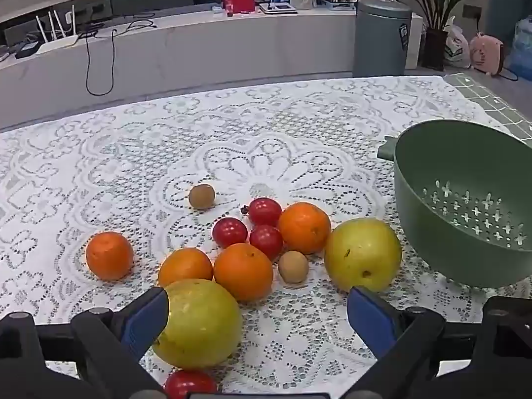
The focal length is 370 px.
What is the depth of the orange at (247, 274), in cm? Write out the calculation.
True span ≈ 4.9 cm
Opposite edges: (222, 252), (268, 292)
Span in the image = sqrt((268 - 222)^2 + (292 - 252)^2) = 61 px
Distance from the camera = focal length * true span / span in the image = 370 * 4.9 / 61 = 29.7 cm
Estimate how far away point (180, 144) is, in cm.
48.8
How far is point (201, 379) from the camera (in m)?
0.225
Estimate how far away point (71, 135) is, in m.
0.531
